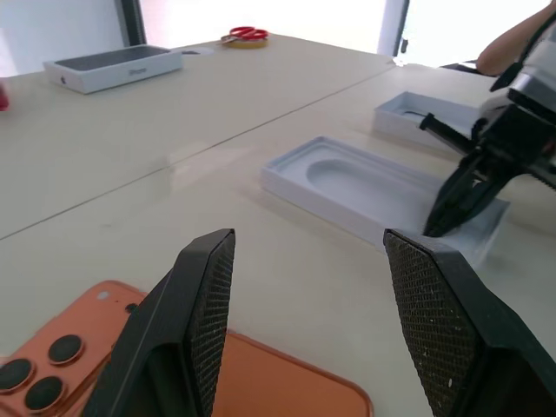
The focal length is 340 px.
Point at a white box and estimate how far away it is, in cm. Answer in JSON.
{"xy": [85, 74], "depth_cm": 47.0}
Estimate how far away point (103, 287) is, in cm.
19.1
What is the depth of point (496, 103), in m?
0.25
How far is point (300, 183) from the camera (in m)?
0.28
